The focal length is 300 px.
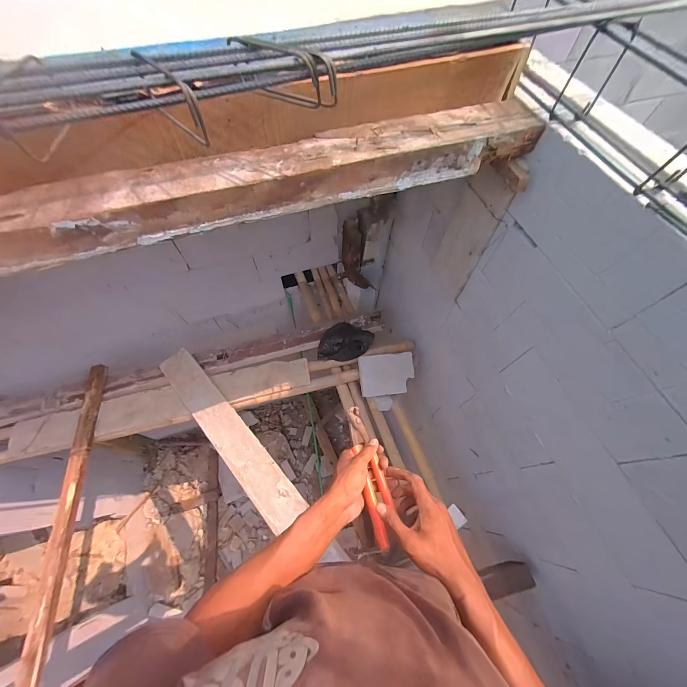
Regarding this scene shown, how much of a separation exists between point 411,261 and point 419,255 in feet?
0.32

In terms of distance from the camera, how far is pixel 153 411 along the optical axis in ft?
4.76

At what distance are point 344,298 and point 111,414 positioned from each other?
4.414 feet

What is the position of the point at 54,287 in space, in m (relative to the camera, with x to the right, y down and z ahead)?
(-1.283, -0.247, 1.330)

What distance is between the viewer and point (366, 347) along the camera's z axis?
1520 millimetres

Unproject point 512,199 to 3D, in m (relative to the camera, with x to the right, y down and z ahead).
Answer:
(0.422, -0.358, 0.746)

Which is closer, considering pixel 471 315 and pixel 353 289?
pixel 471 315

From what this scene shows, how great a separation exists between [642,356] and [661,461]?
214mm

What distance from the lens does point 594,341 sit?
0.67m

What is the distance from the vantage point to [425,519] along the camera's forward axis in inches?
16.81

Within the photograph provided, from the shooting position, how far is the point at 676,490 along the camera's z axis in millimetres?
577

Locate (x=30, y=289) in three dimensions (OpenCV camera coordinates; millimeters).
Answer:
(-1365, -236, 1306)

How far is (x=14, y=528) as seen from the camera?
1.71 meters

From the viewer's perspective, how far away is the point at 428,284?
129.6 centimetres

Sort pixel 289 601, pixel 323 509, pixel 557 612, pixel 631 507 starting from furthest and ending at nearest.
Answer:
pixel 557 612, pixel 631 507, pixel 323 509, pixel 289 601

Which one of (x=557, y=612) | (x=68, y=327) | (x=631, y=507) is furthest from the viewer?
(x=68, y=327)

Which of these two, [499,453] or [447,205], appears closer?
[447,205]

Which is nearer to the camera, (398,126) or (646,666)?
(398,126)

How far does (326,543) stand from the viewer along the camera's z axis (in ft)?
1.45

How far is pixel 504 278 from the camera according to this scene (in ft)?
2.87

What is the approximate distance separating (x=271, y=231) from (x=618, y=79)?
1633 millimetres

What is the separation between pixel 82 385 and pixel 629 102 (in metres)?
2.81

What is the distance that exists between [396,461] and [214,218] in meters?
1.26
